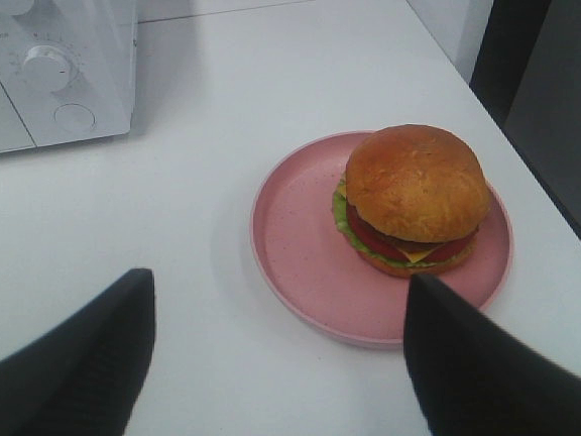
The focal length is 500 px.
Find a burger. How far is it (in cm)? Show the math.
Pixel: (412, 193)
Edge pixels: (384, 271), (438, 129)
Span in pixels = √((438 − 384)² + (271 − 129)²) = 152 px
Actual span ≈ 11.4 cm
Distance from the camera = focal length × actual span / span in pixels = 500 × 11.4 / 152 = 37.5 cm
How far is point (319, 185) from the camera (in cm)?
45.9
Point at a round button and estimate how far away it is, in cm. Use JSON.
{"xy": [76, 118], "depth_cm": 48.5}
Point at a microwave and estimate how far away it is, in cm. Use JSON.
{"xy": [48, 17], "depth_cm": 40.7}
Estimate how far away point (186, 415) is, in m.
0.339
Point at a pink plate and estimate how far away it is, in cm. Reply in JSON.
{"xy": [316, 274], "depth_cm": 39.9}
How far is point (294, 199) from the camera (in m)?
0.448
